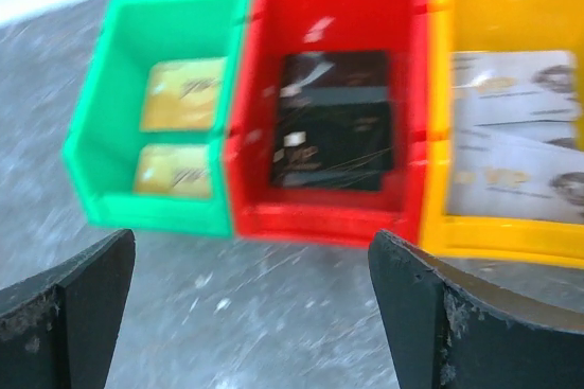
How far off is the yellow bin at <523, 4> from whoever took this picture?
(A) 7.8 cm (B) 27.1 cm (C) 4.2 cm (D) 14.6 cm
(B) 27.1 cm

Say whether the arm needs to shift left or right to align with the yellow bin at <523, 4>.
(A) right (B) left
(A) right

Work out how far the red bin at <376, 10> is from the camera's viewpoint.
(A) 60.8 cm (B) 125.1 cm (C) 257.6 cm (D) 29.5 cm
(D) 29.5 cm

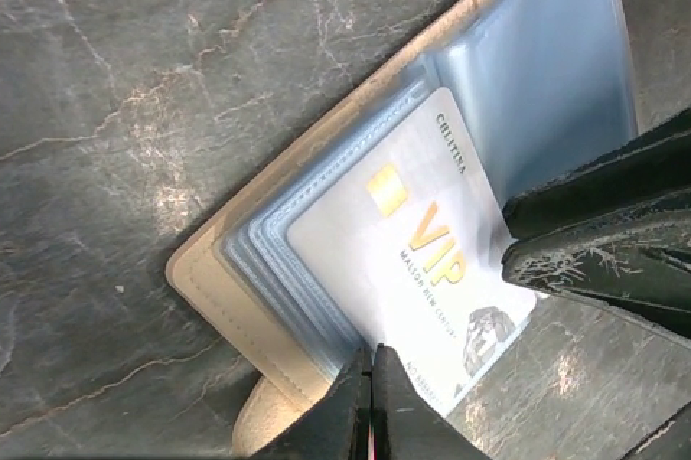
How far off is the whitish credit card from whoever took this picture?
(A) 25.9 cm (B) 14.4 cm
(B) 14.4 cm

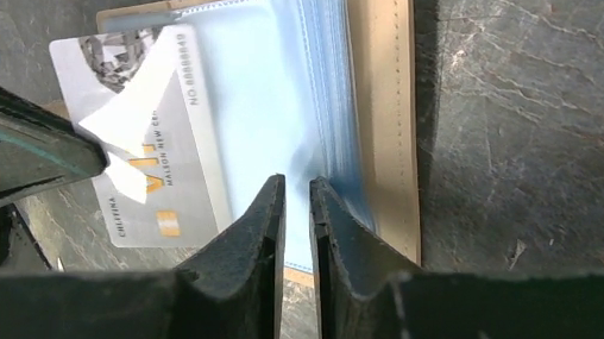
How far off is the tan cover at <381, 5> from whoever took this picture?
(A) 12.7 cm (B) 6.5 cm
(A) 12.7 cm

